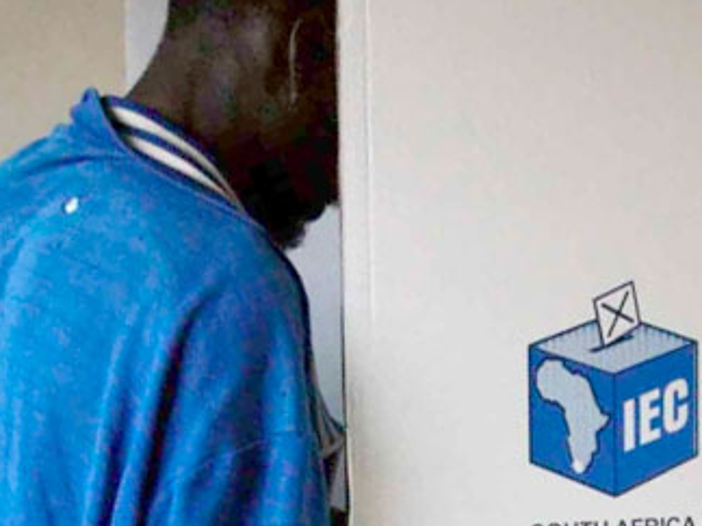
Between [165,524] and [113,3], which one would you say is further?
[113,3]

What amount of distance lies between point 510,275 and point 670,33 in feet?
0.67

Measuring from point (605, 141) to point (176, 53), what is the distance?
35 centimetres

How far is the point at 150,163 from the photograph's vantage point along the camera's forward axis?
36.4 inches

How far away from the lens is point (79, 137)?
3.13 ft

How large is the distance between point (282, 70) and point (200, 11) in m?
0.09

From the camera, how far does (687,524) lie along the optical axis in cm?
91

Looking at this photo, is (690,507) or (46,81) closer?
(690,507)

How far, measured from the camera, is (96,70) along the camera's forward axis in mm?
1474

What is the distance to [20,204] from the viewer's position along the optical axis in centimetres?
97

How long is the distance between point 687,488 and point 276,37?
0.45 m

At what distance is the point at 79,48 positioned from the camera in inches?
57.9

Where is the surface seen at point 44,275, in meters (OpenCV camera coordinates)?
(-0.20, 0.01, 0.88)

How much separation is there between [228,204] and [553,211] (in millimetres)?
222

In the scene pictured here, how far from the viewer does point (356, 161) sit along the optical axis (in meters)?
0.88

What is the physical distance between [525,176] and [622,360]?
0.47 ft

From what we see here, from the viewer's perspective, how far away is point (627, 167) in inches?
35.5

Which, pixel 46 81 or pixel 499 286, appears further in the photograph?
pixel 46 81

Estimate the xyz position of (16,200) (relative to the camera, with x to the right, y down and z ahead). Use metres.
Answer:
(-0.24, -0.05, 0.98)

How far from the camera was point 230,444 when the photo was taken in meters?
0.82

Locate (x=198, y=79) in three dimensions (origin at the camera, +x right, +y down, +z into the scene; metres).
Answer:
(-0.12, -0.14, 1.02)
